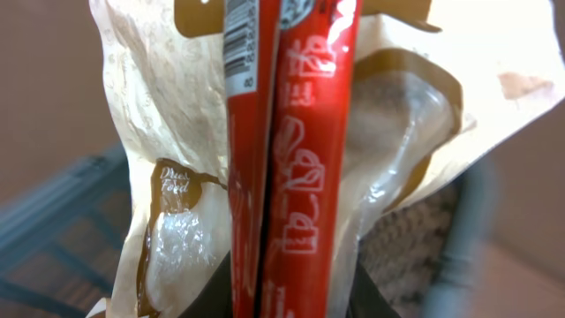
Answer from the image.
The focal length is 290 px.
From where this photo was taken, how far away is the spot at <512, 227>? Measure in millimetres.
519
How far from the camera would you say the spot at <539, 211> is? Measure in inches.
18.7
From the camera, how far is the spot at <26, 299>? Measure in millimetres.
240
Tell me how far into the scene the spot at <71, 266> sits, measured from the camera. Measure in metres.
0.266
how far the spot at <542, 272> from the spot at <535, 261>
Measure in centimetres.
2.8
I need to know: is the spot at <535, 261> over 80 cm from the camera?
no
